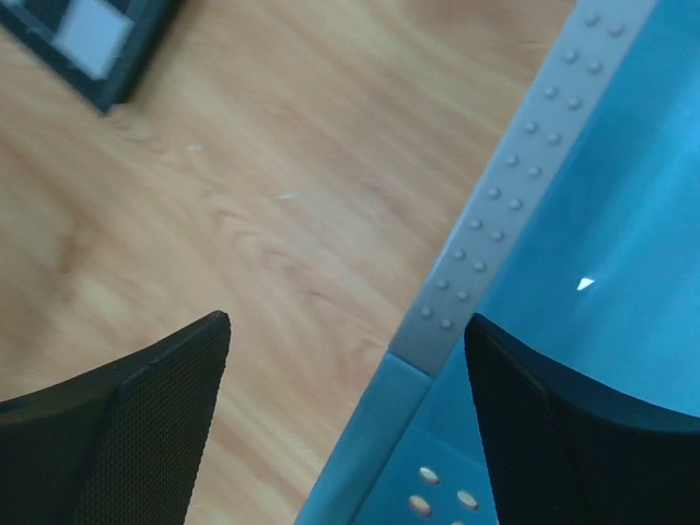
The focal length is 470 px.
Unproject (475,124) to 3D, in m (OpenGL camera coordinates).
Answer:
(0.062, 0.068, -0.228)

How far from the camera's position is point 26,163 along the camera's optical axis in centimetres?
31.7

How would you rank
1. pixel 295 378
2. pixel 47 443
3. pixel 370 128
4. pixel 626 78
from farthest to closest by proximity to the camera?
pixel 295 378 → pixel 370 128 → pixel 626 78 → pixel 47 443

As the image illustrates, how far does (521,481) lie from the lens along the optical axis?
0.09 meters

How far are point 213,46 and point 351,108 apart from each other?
3.52 inches

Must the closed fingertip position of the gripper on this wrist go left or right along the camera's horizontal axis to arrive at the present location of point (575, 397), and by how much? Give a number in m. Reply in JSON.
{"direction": "right", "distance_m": 0.040}

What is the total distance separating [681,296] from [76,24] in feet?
1.12

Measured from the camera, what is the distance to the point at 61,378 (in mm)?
332

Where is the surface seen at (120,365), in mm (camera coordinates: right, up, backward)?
(-47, -21, -97)

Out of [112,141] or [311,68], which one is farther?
[112,141]

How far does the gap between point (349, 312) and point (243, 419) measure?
100mm

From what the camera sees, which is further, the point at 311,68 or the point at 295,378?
the point at 295,378

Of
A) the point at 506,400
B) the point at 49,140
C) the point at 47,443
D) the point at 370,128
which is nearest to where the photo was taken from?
the point at 47,443

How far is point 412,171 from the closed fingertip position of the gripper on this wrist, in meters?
0.12

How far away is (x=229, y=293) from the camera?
283 millimetres

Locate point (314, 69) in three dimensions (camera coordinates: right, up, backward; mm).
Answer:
(-19, 102, -249)

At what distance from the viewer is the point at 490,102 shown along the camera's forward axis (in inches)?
8.85

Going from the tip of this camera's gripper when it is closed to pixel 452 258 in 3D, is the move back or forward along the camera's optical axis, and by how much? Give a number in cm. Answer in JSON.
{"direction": "back", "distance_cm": 2.7}

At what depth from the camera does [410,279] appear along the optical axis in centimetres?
24.8

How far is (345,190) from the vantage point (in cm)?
25.3

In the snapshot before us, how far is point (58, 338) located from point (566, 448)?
0.35 m

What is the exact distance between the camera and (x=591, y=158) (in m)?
0.20

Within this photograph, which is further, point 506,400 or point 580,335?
point 580,335

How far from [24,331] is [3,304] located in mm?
25

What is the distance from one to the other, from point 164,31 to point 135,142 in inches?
2.64

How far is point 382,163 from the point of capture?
245 mm

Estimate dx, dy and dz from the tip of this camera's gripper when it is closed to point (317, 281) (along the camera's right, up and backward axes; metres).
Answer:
(-0.016, 0.008, -0.115)
